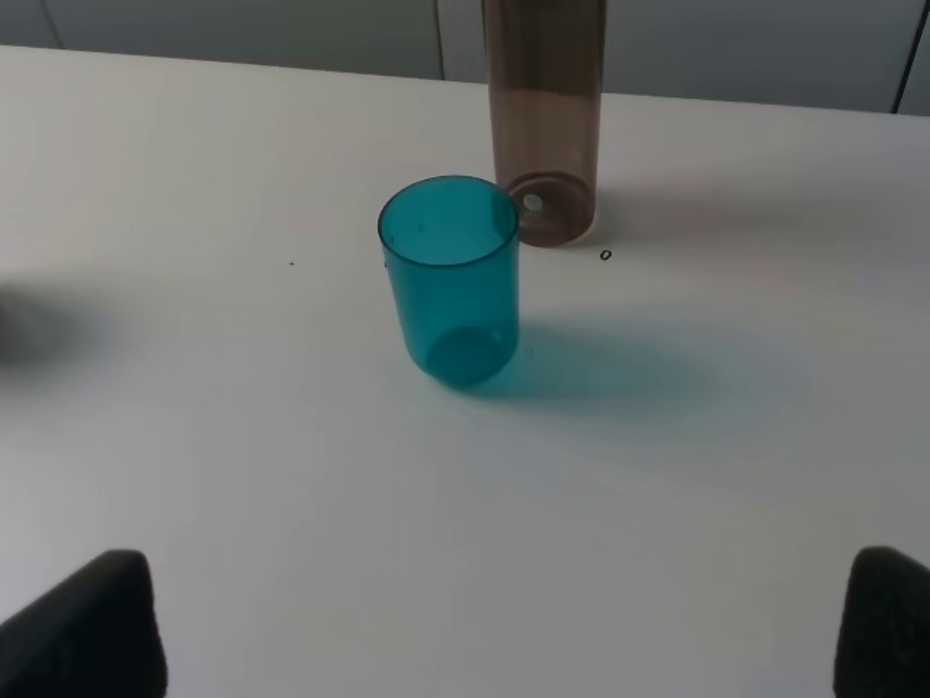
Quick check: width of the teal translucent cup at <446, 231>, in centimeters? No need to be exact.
6cm
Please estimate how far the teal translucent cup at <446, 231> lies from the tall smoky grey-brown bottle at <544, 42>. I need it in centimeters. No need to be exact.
10cm
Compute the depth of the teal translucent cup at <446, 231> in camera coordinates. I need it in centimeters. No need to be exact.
44cm
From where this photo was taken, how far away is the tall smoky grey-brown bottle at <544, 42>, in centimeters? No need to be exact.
42cm
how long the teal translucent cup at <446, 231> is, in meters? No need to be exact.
0.11m
